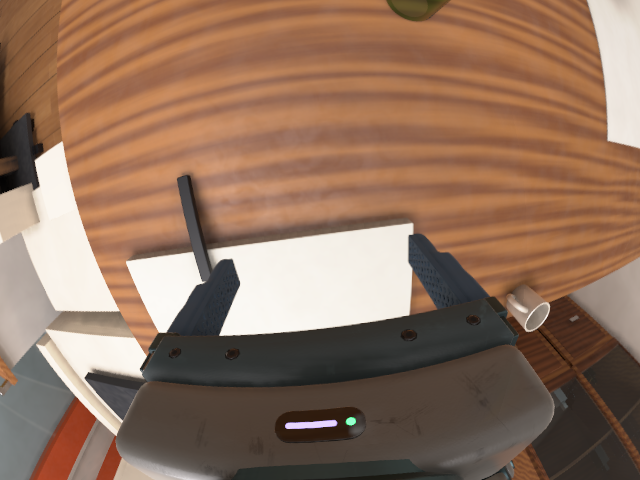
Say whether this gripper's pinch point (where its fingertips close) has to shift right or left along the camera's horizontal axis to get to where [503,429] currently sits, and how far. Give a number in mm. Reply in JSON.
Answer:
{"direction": "right", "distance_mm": 36}

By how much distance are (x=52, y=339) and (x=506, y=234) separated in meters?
1.590

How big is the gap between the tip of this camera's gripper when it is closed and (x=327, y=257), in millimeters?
192

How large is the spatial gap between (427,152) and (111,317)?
108.4cm

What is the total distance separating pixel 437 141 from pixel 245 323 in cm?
39.7

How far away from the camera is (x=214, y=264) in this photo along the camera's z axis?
0.354 m

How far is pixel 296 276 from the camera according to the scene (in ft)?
1.197

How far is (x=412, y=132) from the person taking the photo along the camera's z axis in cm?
31.7

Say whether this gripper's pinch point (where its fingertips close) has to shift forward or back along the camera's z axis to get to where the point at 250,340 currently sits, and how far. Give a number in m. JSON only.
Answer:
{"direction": "back", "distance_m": 0.090}

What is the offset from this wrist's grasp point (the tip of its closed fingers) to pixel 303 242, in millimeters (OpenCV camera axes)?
(-23, -10, 182)

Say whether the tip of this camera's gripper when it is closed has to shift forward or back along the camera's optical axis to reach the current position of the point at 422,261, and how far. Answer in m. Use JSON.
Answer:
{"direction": "back", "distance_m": 0.028}

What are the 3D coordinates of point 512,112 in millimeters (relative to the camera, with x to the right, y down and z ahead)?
(302, -200, 300)

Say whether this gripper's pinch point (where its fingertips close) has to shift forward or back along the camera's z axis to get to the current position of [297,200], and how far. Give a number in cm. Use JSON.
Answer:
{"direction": "forward", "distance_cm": 18.6}

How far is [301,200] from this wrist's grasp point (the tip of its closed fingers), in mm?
199

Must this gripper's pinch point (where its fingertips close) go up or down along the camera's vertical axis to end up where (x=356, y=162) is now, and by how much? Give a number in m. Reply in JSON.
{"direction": "up", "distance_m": 0.114}

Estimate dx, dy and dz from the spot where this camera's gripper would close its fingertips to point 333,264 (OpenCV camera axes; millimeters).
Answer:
(18, 21, 196)

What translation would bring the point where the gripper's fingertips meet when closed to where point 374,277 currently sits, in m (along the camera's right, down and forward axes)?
(0.077, 0.041, 0.207)

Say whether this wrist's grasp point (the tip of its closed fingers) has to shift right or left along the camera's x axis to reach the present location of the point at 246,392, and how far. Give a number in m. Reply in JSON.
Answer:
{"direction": "left", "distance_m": 0.019}

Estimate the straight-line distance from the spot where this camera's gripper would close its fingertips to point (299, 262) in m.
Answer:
0.196

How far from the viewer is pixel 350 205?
1.162ft
